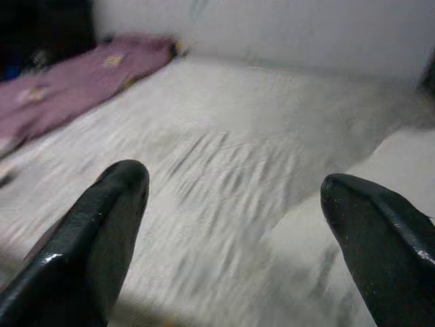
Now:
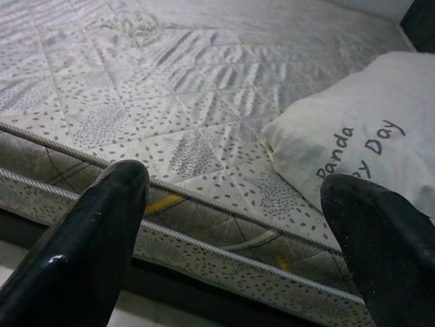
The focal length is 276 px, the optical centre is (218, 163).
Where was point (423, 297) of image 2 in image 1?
on the gripper
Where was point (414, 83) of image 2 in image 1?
[406, 182]
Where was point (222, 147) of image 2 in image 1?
[222, 261]
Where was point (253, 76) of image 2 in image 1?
[258, 177]
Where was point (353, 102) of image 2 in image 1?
hidden
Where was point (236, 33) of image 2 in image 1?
[244, 133]
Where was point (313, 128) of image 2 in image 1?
[298, 246]
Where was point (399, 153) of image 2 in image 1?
hidden
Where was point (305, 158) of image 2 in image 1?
[295, 277]
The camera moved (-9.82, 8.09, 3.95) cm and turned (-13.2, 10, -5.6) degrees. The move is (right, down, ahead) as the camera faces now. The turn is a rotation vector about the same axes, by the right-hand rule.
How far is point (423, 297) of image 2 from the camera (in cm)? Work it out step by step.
Match in image 1: it moves with the camera, so can't triangulate
Depth: about 5.7 cm
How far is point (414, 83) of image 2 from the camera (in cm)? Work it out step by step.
Match in image 1: (406, 182)
Lens distortion: small
With the camera's turn undone = (406, 182) rotated by (13.2, -10, 5.6) degrees = (343, 134)
Shift in x = 343 - 414 = -71 px
Pixels from centre = 343 - 218 = 125 px
Depth = (focal length * move right - pixels from centre * move ahead) / shift = (276 * (-9.82) - 125 * 3.95) / (-71) = (-2710.32 - 493.75) / (-71) = -3204.07 / (-71) = 45.1 cm
